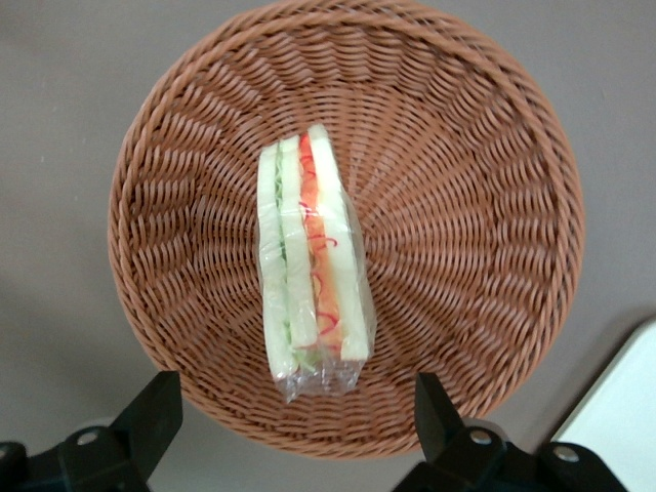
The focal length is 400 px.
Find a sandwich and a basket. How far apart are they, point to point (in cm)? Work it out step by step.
Sandwich: pixel (312, 272), depth ≈ 19.8 cm
Basket: pixel (460, 205), depth ≈ 27.3 cm
Offset across the image ≈ 10.7 cm
Depth offset = 27.3 − 19.8 = 7.5 cm
Distance = √(offset across the image² + depth offset²) = √(10.7² + 7.5²) = 13.1 cm
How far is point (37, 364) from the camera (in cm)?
33.3
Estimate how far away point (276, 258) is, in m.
0.208
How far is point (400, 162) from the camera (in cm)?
27.0
